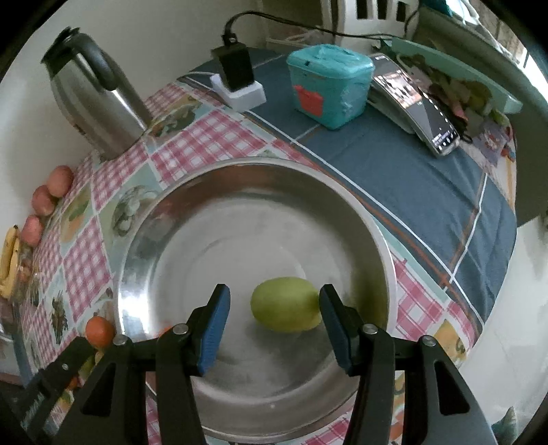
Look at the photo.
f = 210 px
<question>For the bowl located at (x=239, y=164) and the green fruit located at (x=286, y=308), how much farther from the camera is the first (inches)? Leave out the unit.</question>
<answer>2.0</answer>
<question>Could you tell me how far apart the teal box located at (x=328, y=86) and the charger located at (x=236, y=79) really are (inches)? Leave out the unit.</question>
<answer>5.0</answer>
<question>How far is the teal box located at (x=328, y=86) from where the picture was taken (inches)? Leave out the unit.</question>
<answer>6.4</answer>
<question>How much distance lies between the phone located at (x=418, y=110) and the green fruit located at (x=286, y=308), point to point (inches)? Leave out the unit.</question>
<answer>10.6</answer>
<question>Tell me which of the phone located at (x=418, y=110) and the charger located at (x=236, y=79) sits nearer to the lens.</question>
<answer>phone</answer>
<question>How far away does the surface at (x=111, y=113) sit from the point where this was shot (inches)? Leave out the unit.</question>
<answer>8.5</answer>
